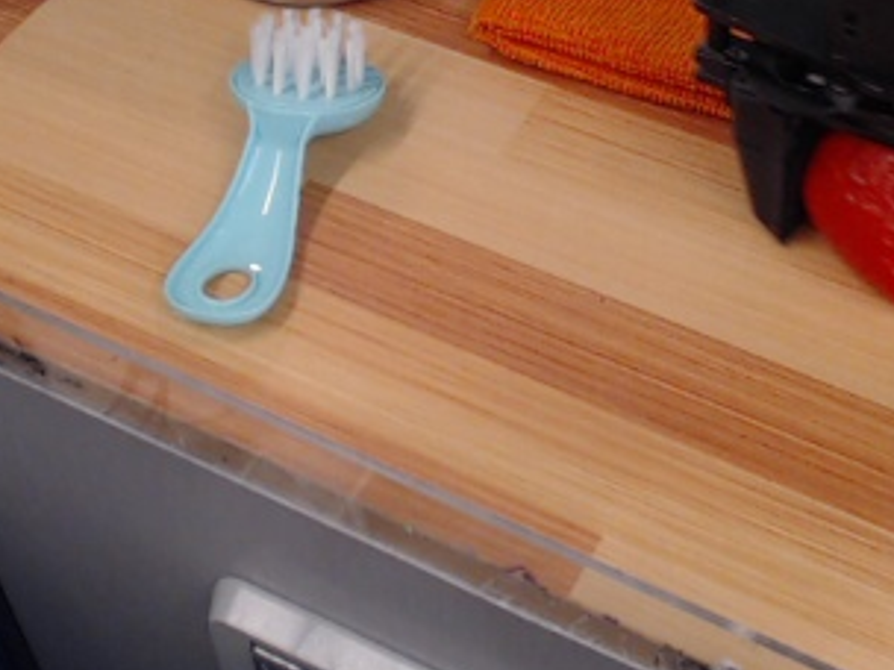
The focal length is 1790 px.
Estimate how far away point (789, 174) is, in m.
0.44
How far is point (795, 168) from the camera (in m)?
0.44
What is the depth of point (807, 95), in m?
0.42
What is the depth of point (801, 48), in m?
0.41
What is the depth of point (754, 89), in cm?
41.9
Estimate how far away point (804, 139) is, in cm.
44.0
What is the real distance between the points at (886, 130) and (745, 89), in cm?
3.4
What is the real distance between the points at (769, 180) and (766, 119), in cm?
2.1
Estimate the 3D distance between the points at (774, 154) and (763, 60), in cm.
2.3
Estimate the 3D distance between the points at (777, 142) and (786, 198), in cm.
2.2
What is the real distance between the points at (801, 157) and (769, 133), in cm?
2.0
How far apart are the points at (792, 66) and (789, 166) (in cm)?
2.6
